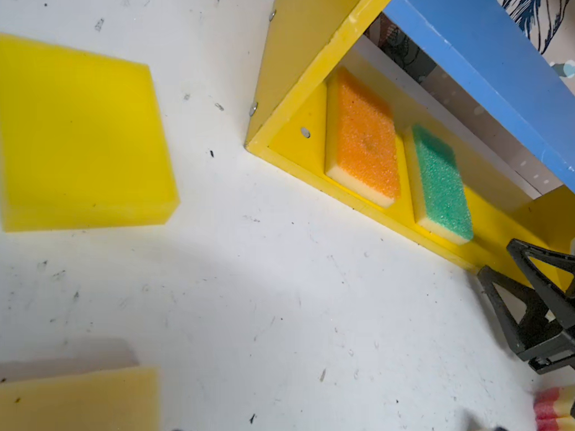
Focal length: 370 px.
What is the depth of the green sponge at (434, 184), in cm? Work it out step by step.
True span ≈ 12.1 cm
Endpoints: (420, 125), (448, 240)
Span in pixels = √((448 - 420)² + (240 - 125)²) = 118 px
Depth = focal length · true span / span in pixels = 370 · 12.1 / 118 = 37.9 cm
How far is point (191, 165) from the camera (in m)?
0.241
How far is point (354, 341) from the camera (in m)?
0.268
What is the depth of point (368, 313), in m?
0.289
